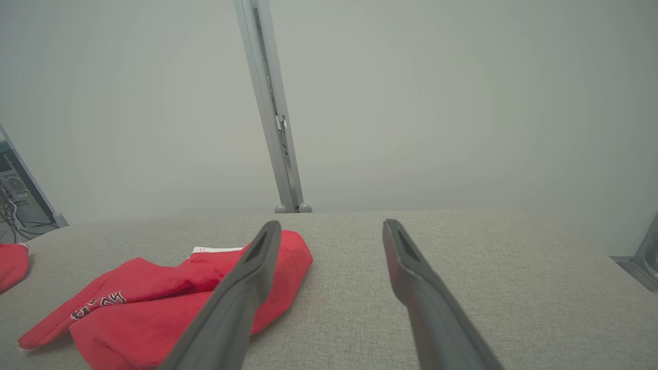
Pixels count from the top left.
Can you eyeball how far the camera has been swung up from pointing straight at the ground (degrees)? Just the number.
69
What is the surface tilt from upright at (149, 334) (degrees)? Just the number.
60
